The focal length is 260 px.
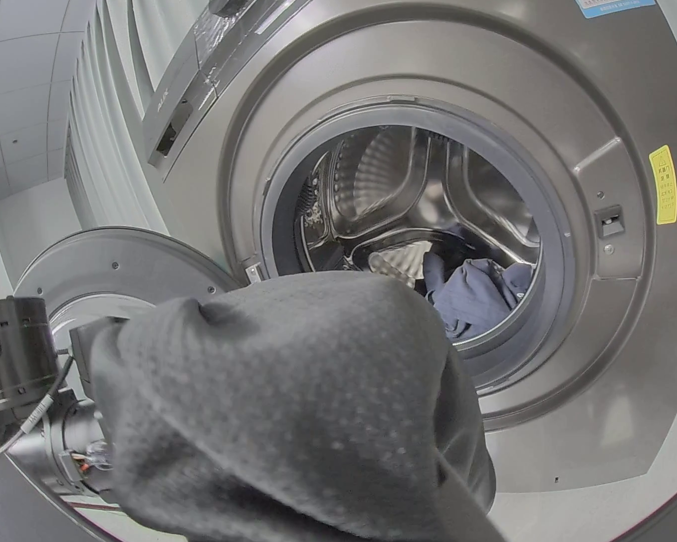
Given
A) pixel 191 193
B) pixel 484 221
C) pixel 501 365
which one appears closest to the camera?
pixel 501 365

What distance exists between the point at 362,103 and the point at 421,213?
339 mm

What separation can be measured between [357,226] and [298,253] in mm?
246

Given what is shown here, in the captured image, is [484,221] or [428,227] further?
[428,227]

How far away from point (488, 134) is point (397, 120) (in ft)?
0.219

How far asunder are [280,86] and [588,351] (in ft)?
1.233

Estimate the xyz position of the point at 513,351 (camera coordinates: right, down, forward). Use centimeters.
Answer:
(16.9, 8.1, 21.7)

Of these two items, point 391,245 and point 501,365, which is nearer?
point 501,365

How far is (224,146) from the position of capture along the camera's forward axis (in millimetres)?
261

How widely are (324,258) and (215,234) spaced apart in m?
0.242

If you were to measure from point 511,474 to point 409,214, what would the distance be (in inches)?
19.36

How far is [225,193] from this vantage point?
1.000 feet

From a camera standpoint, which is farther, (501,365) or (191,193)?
(191,193)

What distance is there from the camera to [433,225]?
1.573 ft

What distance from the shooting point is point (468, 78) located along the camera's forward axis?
136 millimetres

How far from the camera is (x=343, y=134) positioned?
0.651ft

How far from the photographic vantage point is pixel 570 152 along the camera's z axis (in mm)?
124

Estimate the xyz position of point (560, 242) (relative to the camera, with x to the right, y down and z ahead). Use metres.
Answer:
(0.161, -0.019, 0.149)

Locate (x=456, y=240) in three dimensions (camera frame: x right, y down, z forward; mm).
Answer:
(223, -56, 459)

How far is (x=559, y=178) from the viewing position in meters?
0.136

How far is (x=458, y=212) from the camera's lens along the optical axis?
0.437m

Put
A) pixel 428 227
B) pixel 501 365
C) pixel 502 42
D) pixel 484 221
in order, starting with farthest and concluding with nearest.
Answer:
pixel 428 227
pixel 484 221
pixel 501 365
pixel 502 42

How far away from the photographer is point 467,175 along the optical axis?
0.403 m
